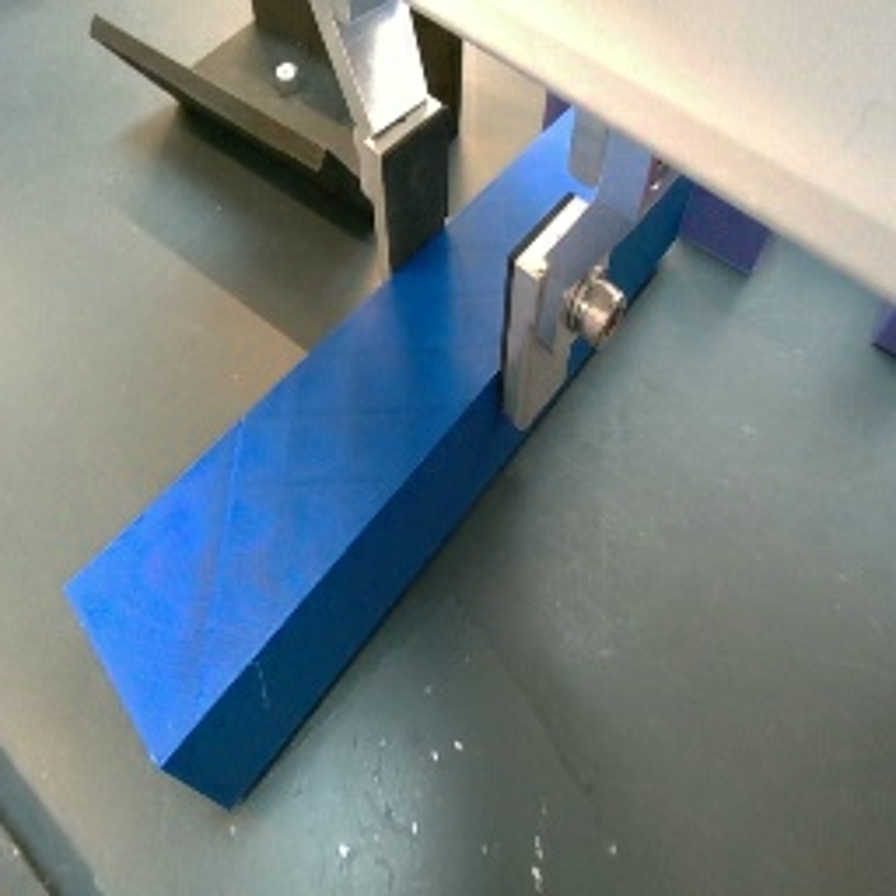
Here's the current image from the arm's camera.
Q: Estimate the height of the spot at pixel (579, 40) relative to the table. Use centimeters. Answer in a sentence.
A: Its height is 10.8 centimetres.
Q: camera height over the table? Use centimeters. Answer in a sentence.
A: The camera is at 14.0 centimetres.
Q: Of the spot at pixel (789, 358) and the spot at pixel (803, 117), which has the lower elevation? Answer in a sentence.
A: It's the spot at pixel (789, 358).
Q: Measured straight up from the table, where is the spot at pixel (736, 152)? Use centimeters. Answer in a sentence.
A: It's 10.7 centimetres up.
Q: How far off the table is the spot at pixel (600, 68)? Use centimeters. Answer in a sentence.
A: Its height is 10.7 centimetres.
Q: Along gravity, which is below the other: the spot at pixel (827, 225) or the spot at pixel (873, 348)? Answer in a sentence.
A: The spot at pixel (873, 348) is lower.
